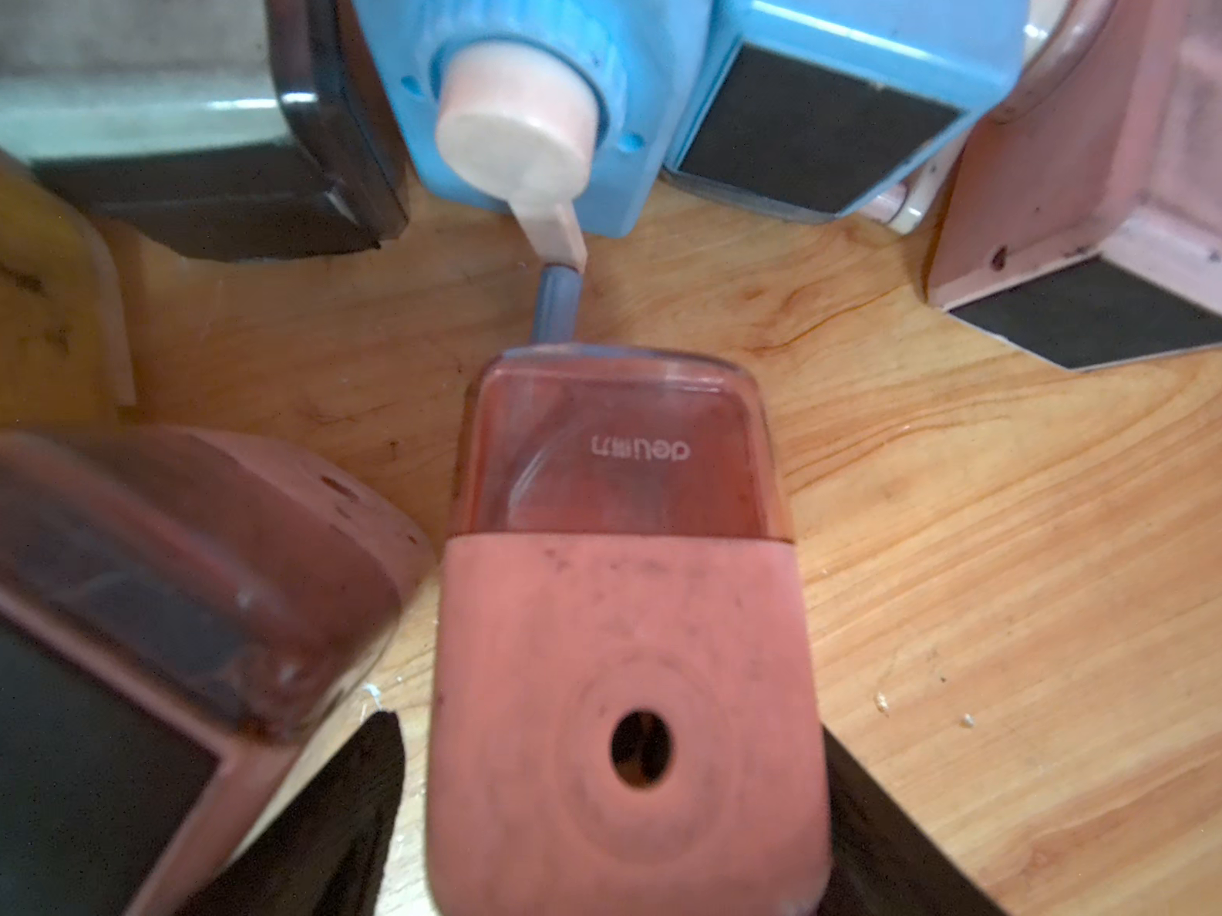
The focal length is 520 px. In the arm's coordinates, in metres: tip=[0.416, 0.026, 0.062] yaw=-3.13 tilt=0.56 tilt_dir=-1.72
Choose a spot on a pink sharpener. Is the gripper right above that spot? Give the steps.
Pink sharpener: at (621, 599)
Spot straight below the gripper: (595, 738)
Offset right in the picture ≈ -0.001 m
Offset up in the picture ≈ 0.029 m
Picture right, in the arm's axes = (cos(yaw), sin(yaw)) = (cos(-3.13), sin(-3.13)) = (-1.000, -0.012)
Picture up, in the arm's axes = (-sin(yaw), cos(yaw)) = (0.012, -1.000)
Move = offset right * picture right + offset up * picture up = -0.001 * (-1.000, -0.012) + 0.029 * (0.012, -1.000) = (0.001, -0.029) m
Target = tip + move = (0.416, 0.026) + (0.001, -0.029) = (0.417, -0.003) m
Distance to move = sqrt(0.001^2 + (-0.029)^2) = 0.029 m
Lined up (within 0.02 m)? 0.029 >= 0.02, so no
